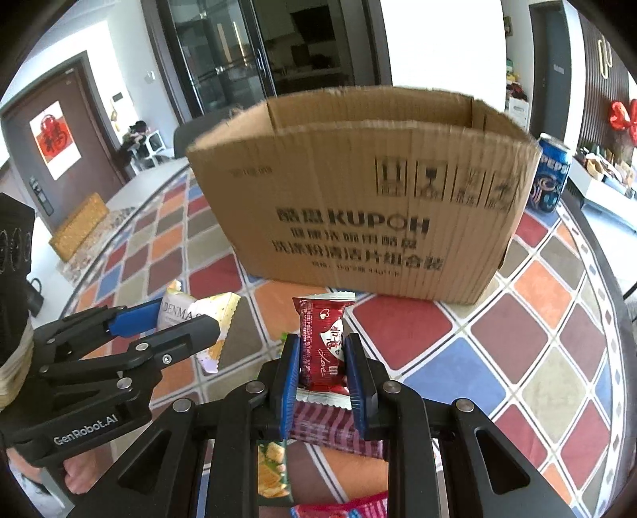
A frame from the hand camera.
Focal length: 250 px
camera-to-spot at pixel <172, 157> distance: 150.7 cm.
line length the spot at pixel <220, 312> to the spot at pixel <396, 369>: 13.2 cm.
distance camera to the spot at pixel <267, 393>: 7.5 cm.
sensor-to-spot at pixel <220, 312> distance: 13.1 cm.
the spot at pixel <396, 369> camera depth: 17.2 cm.
